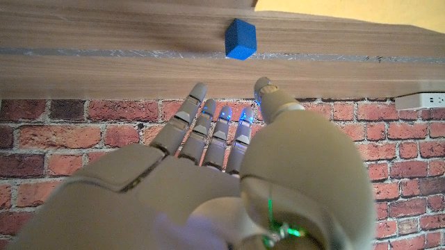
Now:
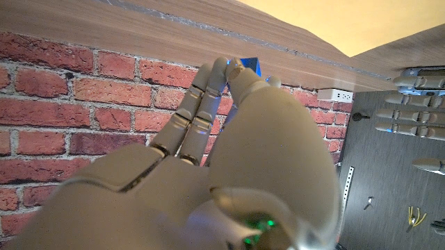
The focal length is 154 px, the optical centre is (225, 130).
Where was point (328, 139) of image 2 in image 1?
[424, 158]
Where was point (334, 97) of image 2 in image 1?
[424, 103]
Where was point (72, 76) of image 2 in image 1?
[142, 126]
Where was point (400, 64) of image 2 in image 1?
out of view
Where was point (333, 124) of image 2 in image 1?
[427, 138]
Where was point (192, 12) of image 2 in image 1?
[260, 43]
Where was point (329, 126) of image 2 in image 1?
[422, 141]
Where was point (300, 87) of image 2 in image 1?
[366, 100]
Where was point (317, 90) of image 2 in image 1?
[393, 99]
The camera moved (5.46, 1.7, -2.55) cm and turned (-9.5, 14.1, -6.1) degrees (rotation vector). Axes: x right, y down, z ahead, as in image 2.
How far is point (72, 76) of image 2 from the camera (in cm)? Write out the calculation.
Same point in image 1: (142, 126)
Lens distortion: small
Without the rotation = (142, 126) rotated by (9.5, -14.1, 6.1) degrees = (84, 83)
Shift in x = 84 − 72 = 12 px
Pixels from centre = 84 − 225 = -141 px
Depth = (focal length × move right − pixels from centre × move ahead) / shift = (154 × 5.46 − (-141) × (-2.55)) / 12 = (840.84 − 359.55) / 12 = 481.29 / 12 = 40.1 cm
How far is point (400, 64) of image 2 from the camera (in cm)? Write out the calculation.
Same point in image 1: out of view, so can't triangulate
Depth by eye ≈ 33.3 cm
